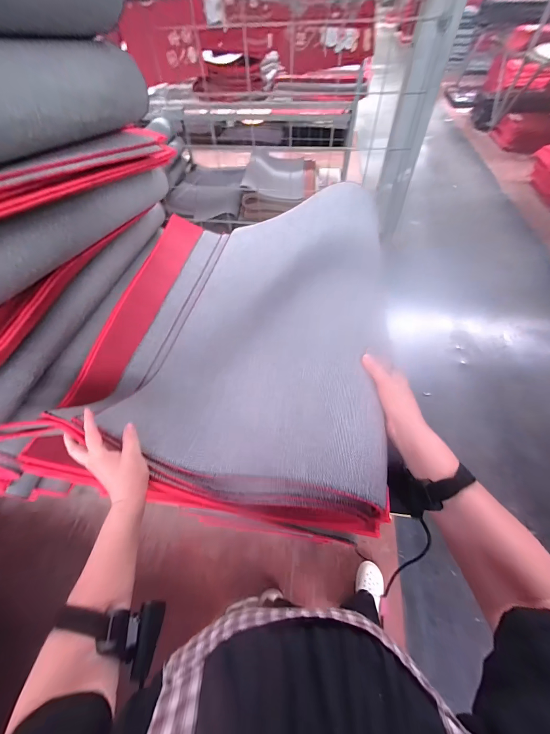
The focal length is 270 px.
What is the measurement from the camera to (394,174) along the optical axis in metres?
0.78

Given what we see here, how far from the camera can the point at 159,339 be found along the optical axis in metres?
0.66

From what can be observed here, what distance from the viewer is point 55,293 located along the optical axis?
55.3 cm

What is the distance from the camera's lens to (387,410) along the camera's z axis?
380mm

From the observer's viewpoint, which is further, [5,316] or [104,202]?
[104,202]

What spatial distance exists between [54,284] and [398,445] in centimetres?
68.0

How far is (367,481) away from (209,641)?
0.21 m

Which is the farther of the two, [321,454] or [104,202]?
[104,202]

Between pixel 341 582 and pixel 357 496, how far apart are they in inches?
45.53

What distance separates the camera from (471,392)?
68.67 inches

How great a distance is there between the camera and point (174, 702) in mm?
185

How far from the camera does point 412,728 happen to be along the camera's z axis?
0.16 meters

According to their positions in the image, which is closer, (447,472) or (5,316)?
(447,472)

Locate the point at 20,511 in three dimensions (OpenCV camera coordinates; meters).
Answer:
(-1.212, 0.685, 1.301)

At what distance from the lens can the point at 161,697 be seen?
0.19 m

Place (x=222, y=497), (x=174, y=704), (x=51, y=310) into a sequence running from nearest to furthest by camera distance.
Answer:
(x=174, y=704), (x=222, y=497), (x=51, y=310)

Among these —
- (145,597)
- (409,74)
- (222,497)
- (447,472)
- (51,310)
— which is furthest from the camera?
(145,597)

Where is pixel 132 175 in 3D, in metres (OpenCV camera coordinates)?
(-0.316, -0.422, 0.606)

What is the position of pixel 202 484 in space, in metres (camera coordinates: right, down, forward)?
(-0.112, 0.182, 0.425)

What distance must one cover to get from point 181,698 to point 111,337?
2.115ft

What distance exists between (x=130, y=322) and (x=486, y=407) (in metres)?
1.97

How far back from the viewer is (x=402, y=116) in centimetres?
68.4

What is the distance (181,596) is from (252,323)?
4.226 ft
